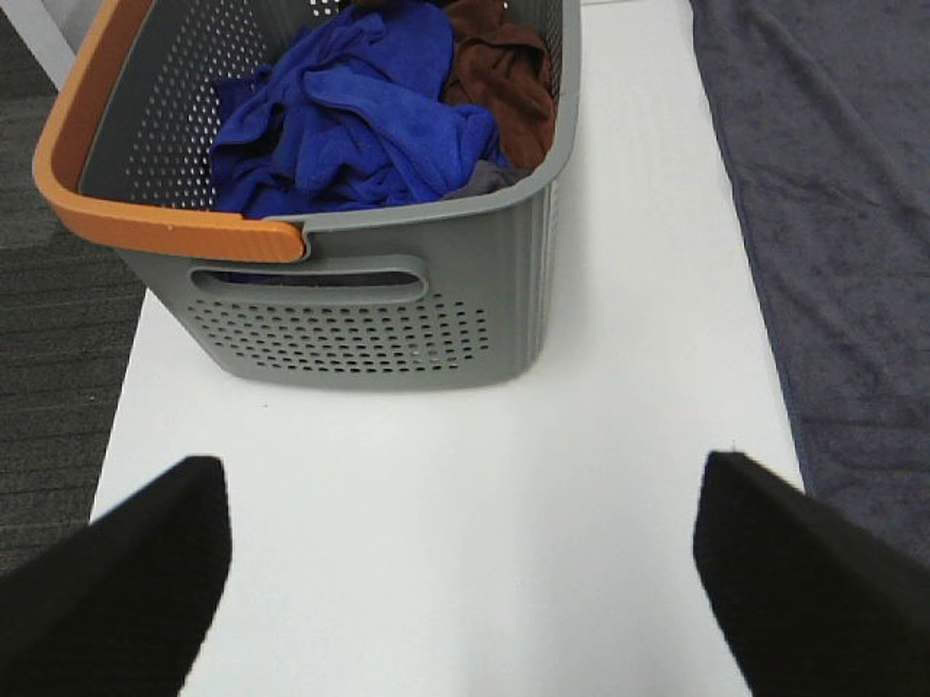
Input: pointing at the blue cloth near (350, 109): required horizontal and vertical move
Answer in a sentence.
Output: In the wrist camera view, aligning the jaws with the blue cloth near (350, 109) takes a move of 69 millimetres to the left and 31 millimetres up.
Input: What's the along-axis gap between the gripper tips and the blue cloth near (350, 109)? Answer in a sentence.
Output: The approach-axis offset between the TCP and the blue cloth near (350, 109) is 400 millimetres.
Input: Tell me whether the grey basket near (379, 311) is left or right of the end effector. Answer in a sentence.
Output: To grasp the grey basket near (379, 311), the jaws have to slide left.
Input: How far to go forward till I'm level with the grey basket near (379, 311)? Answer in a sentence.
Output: The grey basket near (379, 311) lies ahead of the gripper tips, along the gripper axis, by 260 millimetres.
